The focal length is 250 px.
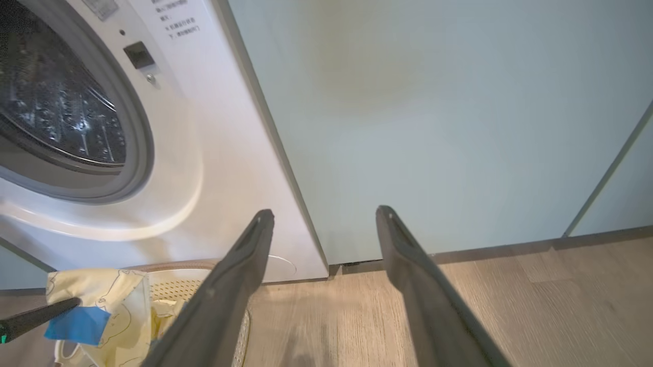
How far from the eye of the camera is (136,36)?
0.722 feet

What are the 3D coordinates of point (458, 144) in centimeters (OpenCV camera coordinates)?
(15.3, -4.5, 28.7)

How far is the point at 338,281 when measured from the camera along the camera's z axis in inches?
20.98

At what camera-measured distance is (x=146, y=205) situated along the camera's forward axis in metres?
0.38

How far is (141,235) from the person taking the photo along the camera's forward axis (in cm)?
41.9

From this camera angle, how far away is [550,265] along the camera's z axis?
1.561ft

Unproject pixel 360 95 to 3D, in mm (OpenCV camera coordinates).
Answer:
(34, -87, 245)

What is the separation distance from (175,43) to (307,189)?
20.8 cm

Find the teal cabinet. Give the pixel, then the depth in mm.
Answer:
(433,127), 271 mm

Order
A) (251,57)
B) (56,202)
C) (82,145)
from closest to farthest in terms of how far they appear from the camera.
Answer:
(251,57) < (82,145) < (56,202)

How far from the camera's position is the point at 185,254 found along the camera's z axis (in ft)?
1.48

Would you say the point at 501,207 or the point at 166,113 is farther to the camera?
the point at 501,207

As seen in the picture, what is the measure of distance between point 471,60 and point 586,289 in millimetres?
504

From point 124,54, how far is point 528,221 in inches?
22.66

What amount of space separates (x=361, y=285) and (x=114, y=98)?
49.9 cm

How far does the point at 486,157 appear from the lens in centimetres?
30.0

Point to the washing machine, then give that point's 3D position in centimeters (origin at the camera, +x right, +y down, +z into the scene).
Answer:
(169,152), at (-19.8, -3.9, 31.3)

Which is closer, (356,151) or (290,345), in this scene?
(356,151)

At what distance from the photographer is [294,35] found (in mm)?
208
